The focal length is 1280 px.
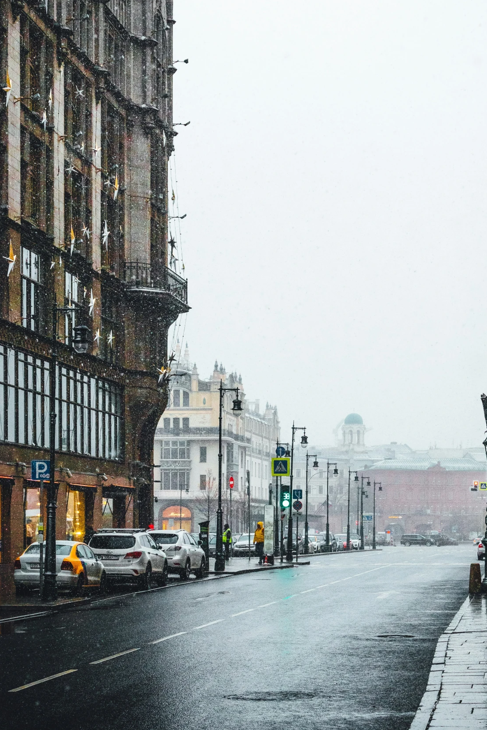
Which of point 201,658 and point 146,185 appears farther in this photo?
point 146,185

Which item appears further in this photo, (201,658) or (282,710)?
(201,658)

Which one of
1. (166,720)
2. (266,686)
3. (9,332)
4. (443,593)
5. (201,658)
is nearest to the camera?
(166,720)

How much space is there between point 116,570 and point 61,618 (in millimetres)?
9789

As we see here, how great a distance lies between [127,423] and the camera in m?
61.2

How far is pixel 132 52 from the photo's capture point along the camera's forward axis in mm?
62360

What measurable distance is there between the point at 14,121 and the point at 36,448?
39.1 feet

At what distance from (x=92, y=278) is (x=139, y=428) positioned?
31.3 ft

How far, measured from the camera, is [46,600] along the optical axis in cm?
2989

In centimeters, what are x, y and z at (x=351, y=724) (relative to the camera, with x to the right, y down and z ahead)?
(101, 338, 1217)

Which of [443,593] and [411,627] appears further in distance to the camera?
[443,593]

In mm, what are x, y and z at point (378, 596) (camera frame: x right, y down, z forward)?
(3577, 6117, 34143)

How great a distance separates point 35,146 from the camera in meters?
49.0

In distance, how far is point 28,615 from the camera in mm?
27238

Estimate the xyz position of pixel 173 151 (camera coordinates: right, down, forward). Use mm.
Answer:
(-3698, -11310, 67640)

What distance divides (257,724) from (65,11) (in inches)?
1740

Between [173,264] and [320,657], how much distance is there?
165 feet

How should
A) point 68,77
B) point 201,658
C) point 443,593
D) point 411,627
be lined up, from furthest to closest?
1. point 68,77
2. point 443,593
3. point 411,627
4. point 201,658

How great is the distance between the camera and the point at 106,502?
2327 inches

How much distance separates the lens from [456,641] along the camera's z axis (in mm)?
19017

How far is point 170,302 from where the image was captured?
62195 millimetres

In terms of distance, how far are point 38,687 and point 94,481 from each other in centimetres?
4100

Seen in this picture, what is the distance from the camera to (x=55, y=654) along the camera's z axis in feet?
61.2
